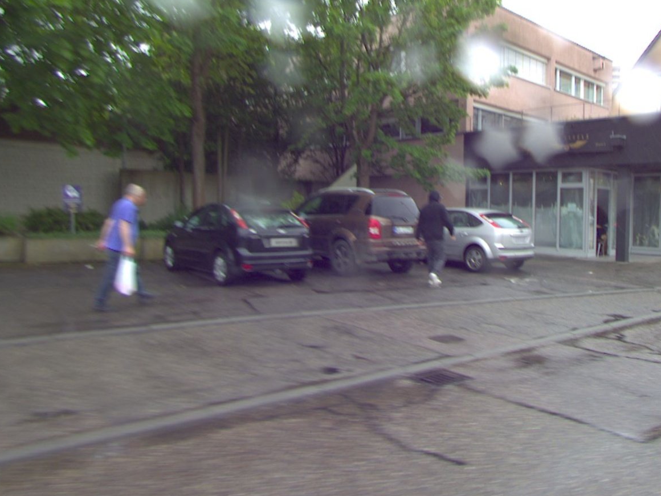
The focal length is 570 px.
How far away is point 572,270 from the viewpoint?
13.6 metres

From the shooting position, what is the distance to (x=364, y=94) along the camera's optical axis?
15.9 meters

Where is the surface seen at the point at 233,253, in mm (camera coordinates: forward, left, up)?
(10181, 1644, -84)

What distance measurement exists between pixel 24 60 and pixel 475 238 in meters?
9.89

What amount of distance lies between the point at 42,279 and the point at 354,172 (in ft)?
34.1

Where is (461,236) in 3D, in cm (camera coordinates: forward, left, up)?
(1350, -320, 25)

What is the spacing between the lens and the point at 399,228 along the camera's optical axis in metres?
11.5

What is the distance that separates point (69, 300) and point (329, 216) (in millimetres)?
5270

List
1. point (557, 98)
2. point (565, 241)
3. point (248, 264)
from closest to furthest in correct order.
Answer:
point (248, 264) < point (565, 241) < point (557, 98)

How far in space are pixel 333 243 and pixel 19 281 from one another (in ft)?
18.7

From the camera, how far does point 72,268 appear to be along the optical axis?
12613 mm

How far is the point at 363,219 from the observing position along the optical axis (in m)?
11.5

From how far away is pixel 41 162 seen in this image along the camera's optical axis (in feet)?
61.4

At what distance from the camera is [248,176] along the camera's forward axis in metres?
22.3

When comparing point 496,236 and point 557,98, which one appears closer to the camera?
point 496,236

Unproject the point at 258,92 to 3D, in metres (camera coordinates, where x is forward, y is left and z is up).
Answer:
(19.99, 2.44, 5.25)

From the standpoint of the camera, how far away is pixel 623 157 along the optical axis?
1606cm

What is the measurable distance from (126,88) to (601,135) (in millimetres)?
13377

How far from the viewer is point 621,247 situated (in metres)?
16.4

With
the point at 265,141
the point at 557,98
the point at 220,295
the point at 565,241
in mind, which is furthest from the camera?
the point at 557,98

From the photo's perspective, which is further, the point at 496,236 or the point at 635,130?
the point at 635,130

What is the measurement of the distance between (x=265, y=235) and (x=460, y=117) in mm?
13235
